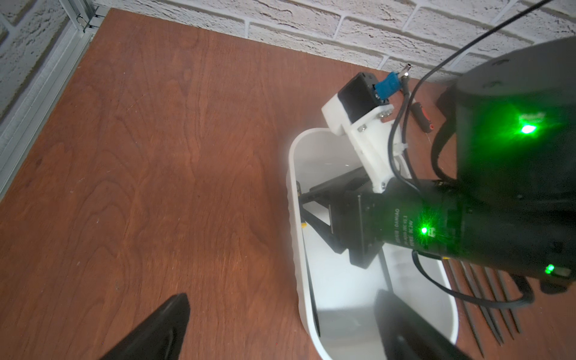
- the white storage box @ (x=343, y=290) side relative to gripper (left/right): right
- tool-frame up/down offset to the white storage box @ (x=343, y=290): down by 0.143 meters
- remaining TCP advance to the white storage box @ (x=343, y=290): 0.108 meters
